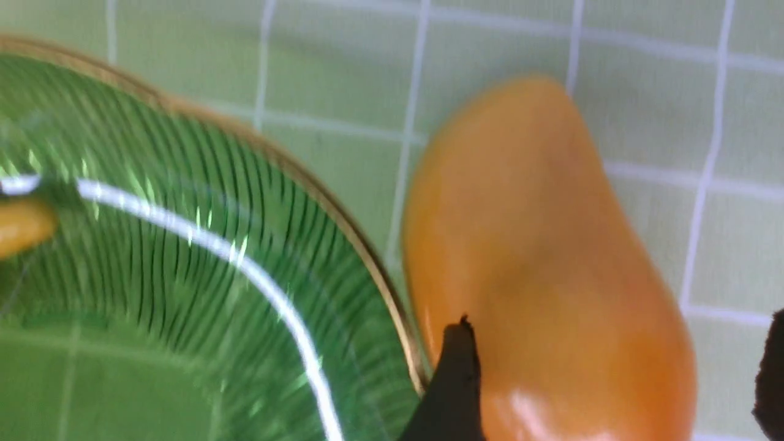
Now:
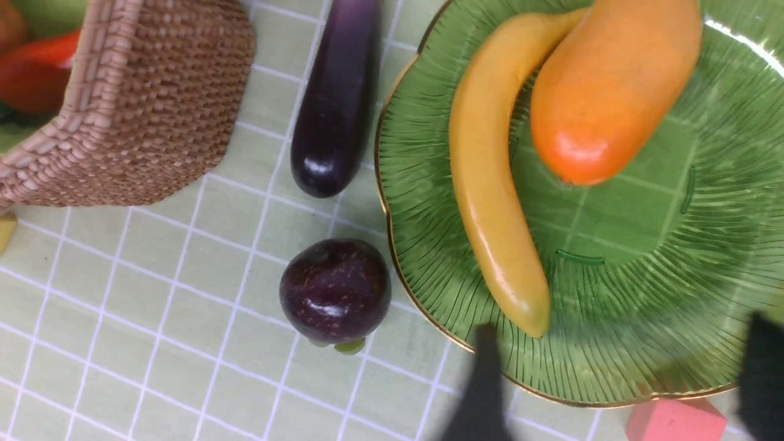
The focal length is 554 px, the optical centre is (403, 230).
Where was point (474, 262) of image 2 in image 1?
out of view
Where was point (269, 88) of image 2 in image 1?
out of view
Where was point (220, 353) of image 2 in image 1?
out of view
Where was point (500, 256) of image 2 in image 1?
out of view
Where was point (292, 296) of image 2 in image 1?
out of view
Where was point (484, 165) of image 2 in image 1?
out of view
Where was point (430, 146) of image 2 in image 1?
out of view
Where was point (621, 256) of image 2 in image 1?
out of view
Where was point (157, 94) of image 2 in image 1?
out of view
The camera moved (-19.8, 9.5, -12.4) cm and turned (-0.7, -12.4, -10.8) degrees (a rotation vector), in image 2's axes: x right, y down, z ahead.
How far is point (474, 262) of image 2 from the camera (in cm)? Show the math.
In image 1: out of view, so can't triangulate
Depth ≈ 33.7 cm
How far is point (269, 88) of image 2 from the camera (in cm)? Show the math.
In image 1: out of view, so can't triangulate
Depth ≈ 37.9 cm
